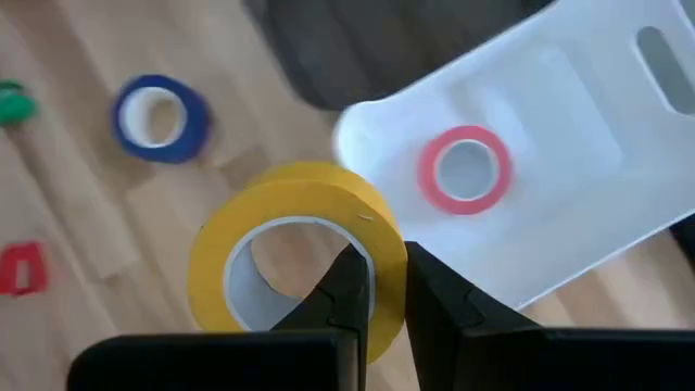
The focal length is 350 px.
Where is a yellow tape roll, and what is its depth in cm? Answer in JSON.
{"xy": [305, 191], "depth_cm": 8.9}
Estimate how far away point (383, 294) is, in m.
0.094
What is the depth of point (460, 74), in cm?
24.7
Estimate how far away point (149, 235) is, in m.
0.273
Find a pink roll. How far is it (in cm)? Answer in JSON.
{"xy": [464, 168], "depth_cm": 23.5}
